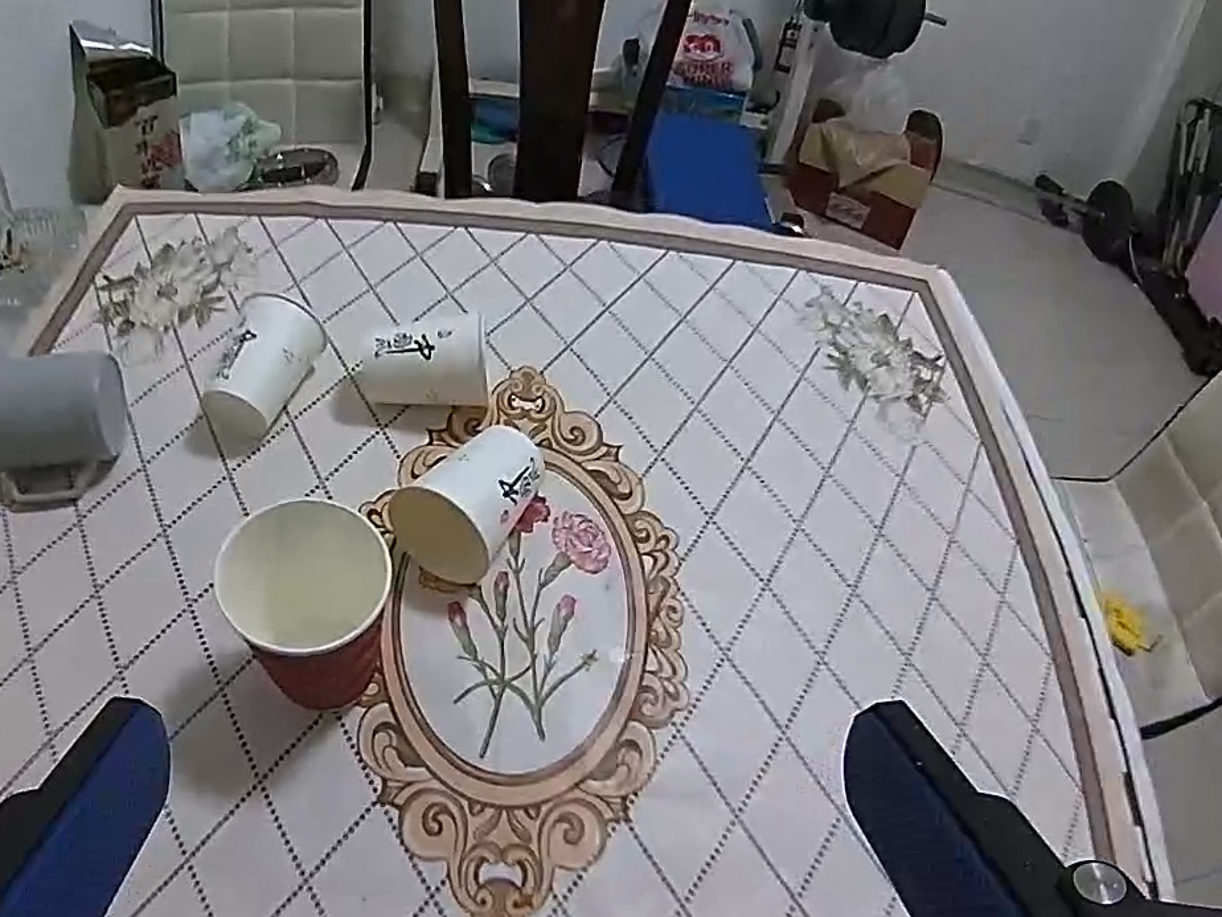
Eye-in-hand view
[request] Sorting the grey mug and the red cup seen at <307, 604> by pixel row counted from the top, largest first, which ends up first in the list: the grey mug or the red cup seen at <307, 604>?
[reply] The red cup.
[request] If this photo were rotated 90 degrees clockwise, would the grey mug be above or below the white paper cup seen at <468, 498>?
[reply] Above.
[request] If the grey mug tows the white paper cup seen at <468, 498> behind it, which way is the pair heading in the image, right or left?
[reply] Left.
